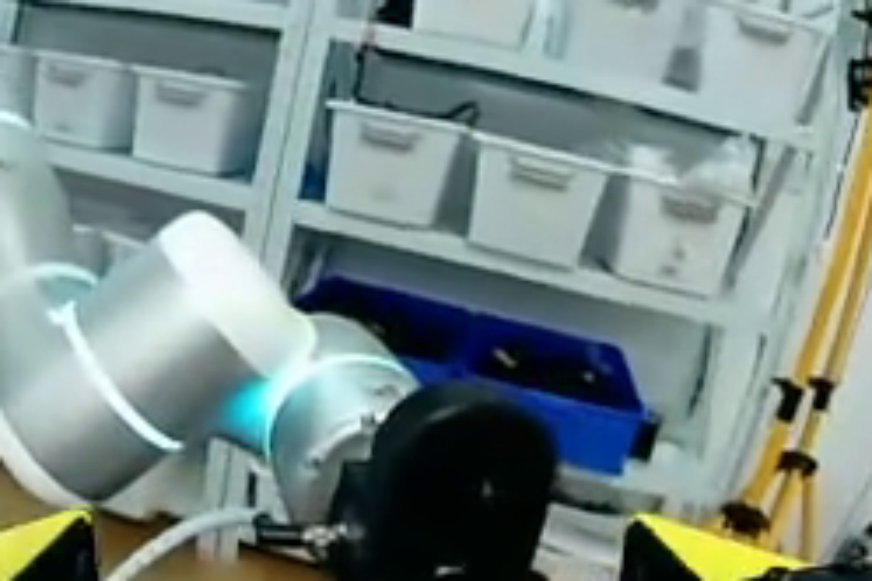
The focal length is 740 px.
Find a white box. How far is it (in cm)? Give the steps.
Location: (197, 120)
Edge pixels: (189, 171), (202, 74)
Size in pixels = √((202 - 189)² + (171 - 74)²) = 98 px
Real size ≈ 23.4 cm
Distance from the camera = focal length · real size / size in pixels = 740 · 23.4 / 98 = 176.7 cm
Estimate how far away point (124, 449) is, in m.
0.352
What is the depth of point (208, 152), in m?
1.716
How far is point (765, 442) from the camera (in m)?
1.474
